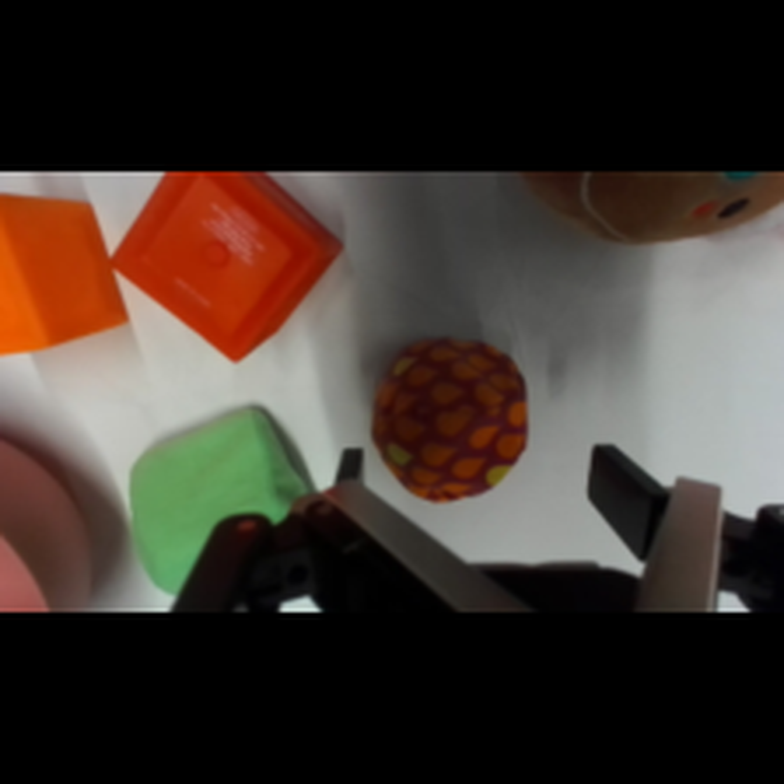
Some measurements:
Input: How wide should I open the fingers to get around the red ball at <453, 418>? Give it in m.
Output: About 0.061 meters.
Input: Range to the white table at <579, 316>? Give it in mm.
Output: About 197 millimeters.
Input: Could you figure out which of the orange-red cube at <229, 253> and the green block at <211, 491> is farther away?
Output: The green block.
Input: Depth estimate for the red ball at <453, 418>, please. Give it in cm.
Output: About 15.7 centimeters.
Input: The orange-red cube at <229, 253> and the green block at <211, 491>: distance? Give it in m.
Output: About 0.110 meters.
